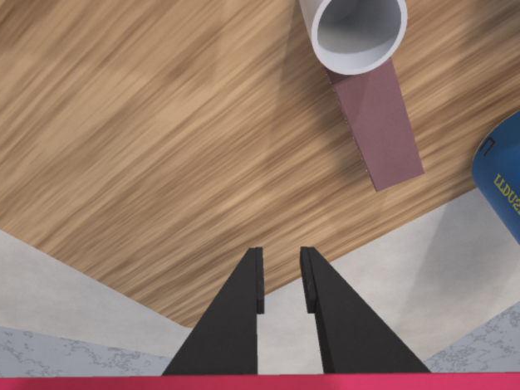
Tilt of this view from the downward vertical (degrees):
41
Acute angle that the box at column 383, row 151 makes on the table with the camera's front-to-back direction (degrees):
22
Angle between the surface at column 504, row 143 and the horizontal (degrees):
90
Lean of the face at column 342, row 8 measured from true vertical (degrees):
90
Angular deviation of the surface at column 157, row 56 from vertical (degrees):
90
